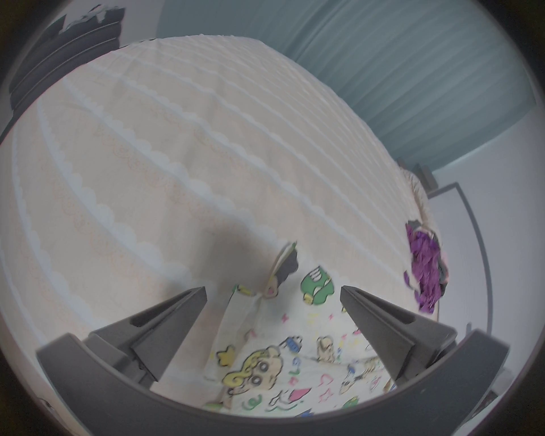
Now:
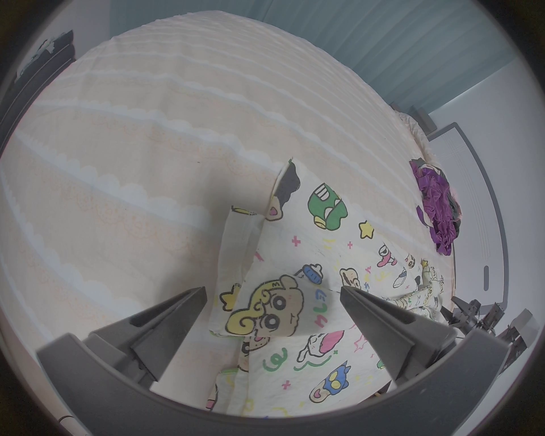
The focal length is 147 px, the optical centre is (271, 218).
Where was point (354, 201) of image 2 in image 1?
[343, 274]
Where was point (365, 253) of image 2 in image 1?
[344, 323]
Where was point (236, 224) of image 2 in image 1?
[238, 296]
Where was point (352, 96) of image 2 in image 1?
[362, 156]
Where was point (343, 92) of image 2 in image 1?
[354, 152]
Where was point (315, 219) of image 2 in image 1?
[304, 296]
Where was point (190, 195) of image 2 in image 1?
[202, 266]
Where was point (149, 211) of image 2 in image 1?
[164, 274]
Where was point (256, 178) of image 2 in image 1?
[261, 256]
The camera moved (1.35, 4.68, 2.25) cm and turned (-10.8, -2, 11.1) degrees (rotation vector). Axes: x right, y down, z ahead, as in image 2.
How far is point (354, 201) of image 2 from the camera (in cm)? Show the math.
In image 1: (343, 274)
Lens distortion: too large to triangulate
Estimated depth ≈ 18.1 cm
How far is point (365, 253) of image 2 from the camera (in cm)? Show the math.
In image 1: (344, 323)
Lens distortion: too large to triangulate
Estimated depth ≈ 15.8 cm
